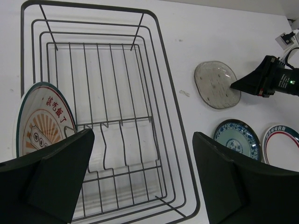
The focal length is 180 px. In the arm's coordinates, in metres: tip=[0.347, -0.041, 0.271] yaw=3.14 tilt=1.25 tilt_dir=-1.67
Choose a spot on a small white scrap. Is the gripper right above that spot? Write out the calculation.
Small white scrap: at (185, 93)
Spot straight below the gripper: (110, 162)
Gap right in the image ≈ 0.182 m
Gap up in the image ≈ 0.183 m
Image right, in the arm's axes = (cos(yaw), sin(yaw)) = (cos(3.14), sin(3.14)) = (-1.000, 0.002)
Image up, in the arm's axes = (-sin(yaw), cos(yaw)) = (-0.002, -1.000)
Move = gap right × image right + gap up × image up = 0.182 × (-1.000, 0.002) + 0.183 × (-0.002, -1.000) = (-0.182, -0.183) m
Target = tip + move = (0.347, -0.041) + (-0.182, -0.183) = (0.165, -0.224) m
Length of the move = √((-0.182)² + (-0.183)²) = 0.258 m
Lined up (within 0.02 m)? 0.258 ≥ 0.02, so no
